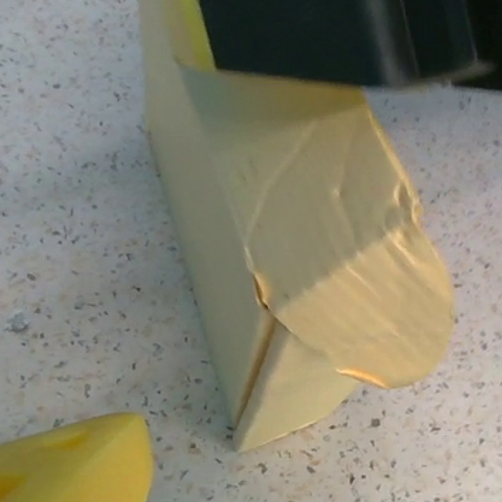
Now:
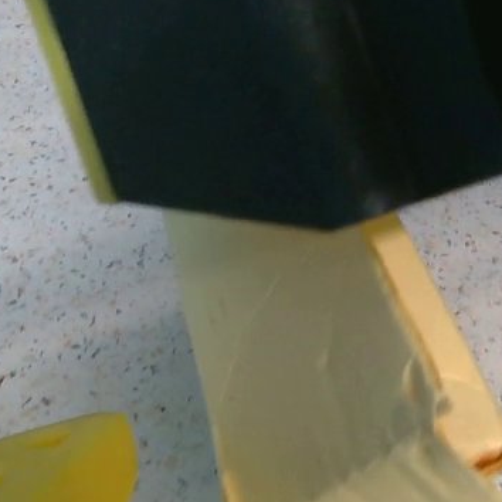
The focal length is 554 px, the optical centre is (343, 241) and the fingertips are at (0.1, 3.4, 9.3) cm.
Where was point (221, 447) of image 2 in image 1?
[252, 259]
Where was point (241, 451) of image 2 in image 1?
[270, 257]
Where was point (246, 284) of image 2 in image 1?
[276, 151]
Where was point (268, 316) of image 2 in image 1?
[296, 171]
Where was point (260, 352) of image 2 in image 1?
[289, 194]
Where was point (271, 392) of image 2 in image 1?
[299, 218]
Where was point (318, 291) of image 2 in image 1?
[337, 152]
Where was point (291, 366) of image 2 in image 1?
[315, 200]
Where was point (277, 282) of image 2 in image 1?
[298, 149]
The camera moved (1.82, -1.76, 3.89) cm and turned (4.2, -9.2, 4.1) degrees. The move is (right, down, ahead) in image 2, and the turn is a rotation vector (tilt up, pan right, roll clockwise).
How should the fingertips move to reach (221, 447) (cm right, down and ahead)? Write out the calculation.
Same point in image 1: (252, 259)
Lens distortion: small
Without the rotation = (252, 259) rotated by (-4.2, 9.2, -4.1) degrees = (344, 303)
Disparity in y = 303 - 447 = -144 px
Pixels from centre = 303 - 241 = 62 px
Depth = (focal length * move down - pixels from centre * move ahead) / disparity = (554 * (-1.76) - 62 * 3.89) / (-144) = (-975.04 - 241.18) / (-144) = -1216.22 / (-144) = 8.4 cm
Right of the camera = (x - centre x) * depth / focal length = (221 - 343) * 8.4 / 554 = -1.8 cm
Down from the camera = (y - centre y) * depth / focal length = (447 - 241) * 8.4 / 554 = 3.1 cm
Offset = (right, down, depth) - fingertips = (-1.8, 3.1, 8.4) - (0.1, 3.4, 9.3) = (-1.9, -0.3, -0.9) cm
Between the fingers? yes
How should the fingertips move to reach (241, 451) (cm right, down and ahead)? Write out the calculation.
Same point in image 1: (270, 257)
Lens distortion: small
Without the rotation = (270, 257) rotated by (-4.2, 9.2, -4.1) degrees = (362, 300)
Disparity in y = 300 - 451 = -151 px
Pixels from centre = 300 - 241 = 59 px
Depth = (focal length * move down - pixels from centre * move ahead) / disparity = (554 * (-1.76) - 59 * 3.89) / (-151) = (-975.04 - 229.51) / (-151) = -1204.55 / (-151) = 8.0 cm
Right of the camera = (x - centre x) * depth / focal length = (241 - 343) * 8.0 / 554 = -1.5 cm
Down from the camera = (y - centre y) * depth / focal length = (451 - 241) * 8.0 / 554 = 3.0 cm
Offset = (right, down, depth) - fingertips = (-1.5, 3.0, 8.0) - (0.1, 3.4, 9.3) = (-1.6, -0.4, -1.3) cm
Between the fingers? yes
